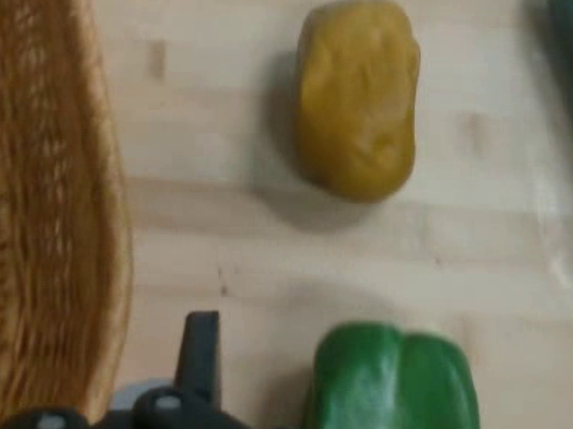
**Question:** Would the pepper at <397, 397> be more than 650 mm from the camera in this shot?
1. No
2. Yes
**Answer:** 1

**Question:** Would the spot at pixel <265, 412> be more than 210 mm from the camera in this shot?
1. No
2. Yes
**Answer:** 2

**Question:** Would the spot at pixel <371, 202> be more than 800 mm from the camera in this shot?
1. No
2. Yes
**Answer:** 1

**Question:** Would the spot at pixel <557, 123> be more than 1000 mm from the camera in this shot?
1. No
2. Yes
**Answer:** 1

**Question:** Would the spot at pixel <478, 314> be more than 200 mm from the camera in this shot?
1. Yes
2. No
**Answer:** 1

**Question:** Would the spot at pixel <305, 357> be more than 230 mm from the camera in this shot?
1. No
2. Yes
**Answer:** 2

